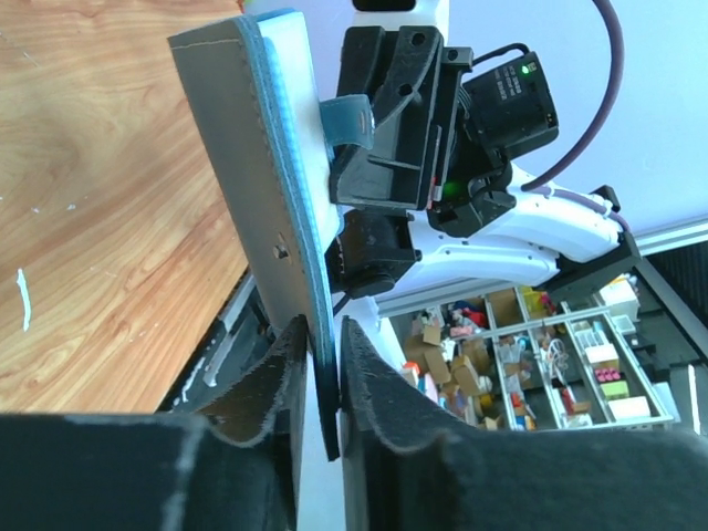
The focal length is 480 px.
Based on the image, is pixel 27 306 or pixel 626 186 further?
pixel 626 186

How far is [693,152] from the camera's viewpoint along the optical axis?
70.8 cm

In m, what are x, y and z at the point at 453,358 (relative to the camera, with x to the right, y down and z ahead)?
(0.908, 0.866, 4.471)

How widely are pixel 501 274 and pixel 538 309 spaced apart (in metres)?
4.734

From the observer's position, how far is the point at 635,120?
697mm

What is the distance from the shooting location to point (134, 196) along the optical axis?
0.349 m

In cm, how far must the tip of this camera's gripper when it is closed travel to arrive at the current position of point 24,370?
18.4

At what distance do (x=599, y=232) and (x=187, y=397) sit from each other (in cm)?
42.9

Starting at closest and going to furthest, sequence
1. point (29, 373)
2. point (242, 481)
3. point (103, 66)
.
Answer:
1. point (242, 481)
2. point (29, 373)
3. point (103, 66)

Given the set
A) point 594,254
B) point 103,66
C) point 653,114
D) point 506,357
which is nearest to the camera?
point 103,66

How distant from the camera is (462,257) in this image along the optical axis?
1.714 ft

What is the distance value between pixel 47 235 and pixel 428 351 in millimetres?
4143

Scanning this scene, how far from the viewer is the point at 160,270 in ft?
1.168

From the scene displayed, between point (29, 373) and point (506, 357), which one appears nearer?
point (29, 373)

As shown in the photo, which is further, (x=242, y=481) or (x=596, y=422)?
(x=596, y=422)

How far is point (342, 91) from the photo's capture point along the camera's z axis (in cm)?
27.0

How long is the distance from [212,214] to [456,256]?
0.842ft

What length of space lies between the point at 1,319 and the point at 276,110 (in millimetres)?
208

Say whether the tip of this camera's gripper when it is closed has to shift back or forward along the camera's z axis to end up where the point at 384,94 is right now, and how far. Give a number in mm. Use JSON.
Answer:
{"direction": "forward", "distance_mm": 104}

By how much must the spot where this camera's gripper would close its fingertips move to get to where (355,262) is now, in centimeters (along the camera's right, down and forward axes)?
(1.0, -2.2, 33.9)

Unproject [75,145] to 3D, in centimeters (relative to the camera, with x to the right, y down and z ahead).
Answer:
(-18.4, -8.0, 30.6)

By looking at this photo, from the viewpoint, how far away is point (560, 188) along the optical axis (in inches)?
19.12

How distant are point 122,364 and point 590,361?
4.824m

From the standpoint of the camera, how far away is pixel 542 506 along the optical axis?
0.031m

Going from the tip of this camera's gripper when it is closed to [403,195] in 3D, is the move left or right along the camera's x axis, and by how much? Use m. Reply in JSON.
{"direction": "right", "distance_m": 0.037}

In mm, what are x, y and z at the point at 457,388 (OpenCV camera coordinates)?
(926, 1114, 4355)

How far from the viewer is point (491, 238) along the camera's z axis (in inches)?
20.85
